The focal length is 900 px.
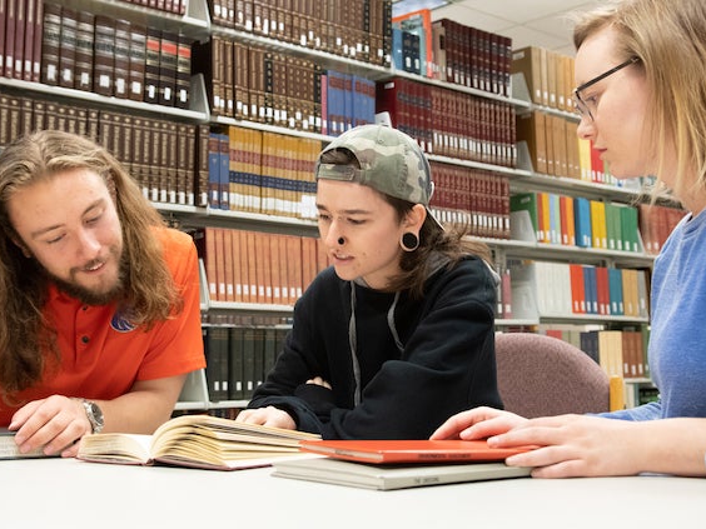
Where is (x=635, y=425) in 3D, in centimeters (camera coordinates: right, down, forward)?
(31, 18, 97)

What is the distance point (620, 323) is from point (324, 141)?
250cm

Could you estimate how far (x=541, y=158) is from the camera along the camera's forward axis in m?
5.01

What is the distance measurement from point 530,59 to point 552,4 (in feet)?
4.31

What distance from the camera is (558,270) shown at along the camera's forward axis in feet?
16.6

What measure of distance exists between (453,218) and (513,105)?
887 mm

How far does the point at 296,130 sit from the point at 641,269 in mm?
2765

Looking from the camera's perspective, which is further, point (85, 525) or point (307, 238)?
point (307, 238)

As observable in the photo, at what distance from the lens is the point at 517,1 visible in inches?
243

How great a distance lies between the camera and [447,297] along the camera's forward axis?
5.41ft

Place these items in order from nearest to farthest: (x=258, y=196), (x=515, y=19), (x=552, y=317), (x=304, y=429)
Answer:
(x=304, y=429)
(x=258, y=196)
(x=552, y=317)
(x=515, y=19)

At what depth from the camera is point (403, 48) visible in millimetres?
4455

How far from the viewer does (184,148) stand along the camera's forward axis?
144 inches

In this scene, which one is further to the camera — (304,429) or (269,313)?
(269,313)

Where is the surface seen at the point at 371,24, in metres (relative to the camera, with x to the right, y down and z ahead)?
(0.09, -1.14, 4.29)

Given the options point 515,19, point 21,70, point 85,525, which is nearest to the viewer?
point 85,525

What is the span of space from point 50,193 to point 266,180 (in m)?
2.16

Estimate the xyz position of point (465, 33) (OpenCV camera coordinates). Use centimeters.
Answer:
(59, -122, 474)

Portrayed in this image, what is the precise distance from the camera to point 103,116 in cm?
345

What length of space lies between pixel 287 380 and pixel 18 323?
53cm

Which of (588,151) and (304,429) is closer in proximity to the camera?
(304,429)

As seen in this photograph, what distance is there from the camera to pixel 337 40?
164 inches

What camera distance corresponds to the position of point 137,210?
1.94 m
